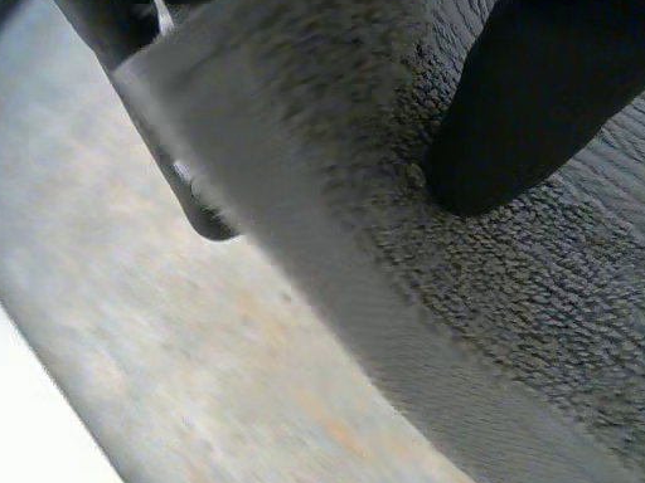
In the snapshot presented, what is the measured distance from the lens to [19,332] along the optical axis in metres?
0.776

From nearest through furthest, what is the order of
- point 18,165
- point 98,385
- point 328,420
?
point 328,420, point 98,385, point 18,165

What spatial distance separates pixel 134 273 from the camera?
0.723m

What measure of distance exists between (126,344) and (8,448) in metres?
0.189

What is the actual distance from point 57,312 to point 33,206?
21.4 centimetres

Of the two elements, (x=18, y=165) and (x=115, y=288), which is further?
(x=18, y=165)

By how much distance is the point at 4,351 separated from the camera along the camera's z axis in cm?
76.3

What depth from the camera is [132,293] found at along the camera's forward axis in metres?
0.712

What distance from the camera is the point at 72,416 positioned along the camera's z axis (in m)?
0.693

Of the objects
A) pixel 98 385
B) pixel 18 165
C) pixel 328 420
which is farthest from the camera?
pixel 18 165

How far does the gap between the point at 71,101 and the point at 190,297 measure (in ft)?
1.640

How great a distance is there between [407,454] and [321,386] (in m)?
0.117

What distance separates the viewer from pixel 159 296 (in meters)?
0.691

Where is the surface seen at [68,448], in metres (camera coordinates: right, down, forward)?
(-0.328, 0.269, 0.665)

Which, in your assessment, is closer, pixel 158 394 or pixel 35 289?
pixel 158 394

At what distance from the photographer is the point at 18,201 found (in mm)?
882

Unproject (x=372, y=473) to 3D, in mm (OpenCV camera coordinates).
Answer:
(51, 237, 506)

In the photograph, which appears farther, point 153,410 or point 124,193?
point 124,193

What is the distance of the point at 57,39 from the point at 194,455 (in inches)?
34.20

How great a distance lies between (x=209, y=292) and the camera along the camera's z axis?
66.0cm

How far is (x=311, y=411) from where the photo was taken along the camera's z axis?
553mm

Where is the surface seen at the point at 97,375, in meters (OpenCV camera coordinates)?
(-0.303, 0.182, 0.691)

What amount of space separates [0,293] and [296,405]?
56.1cm
